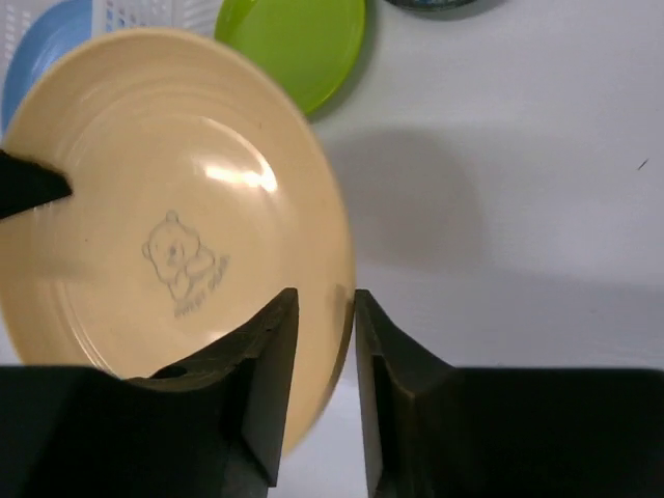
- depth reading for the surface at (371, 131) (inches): 12.9
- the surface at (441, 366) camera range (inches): 3.1
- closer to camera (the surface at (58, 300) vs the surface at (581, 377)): surface at (581, 377)
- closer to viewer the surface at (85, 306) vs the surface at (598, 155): surface at (85, 306)
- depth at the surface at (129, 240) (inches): 8.2
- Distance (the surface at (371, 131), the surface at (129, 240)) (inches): 7.9
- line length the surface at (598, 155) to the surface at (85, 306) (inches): 12.7
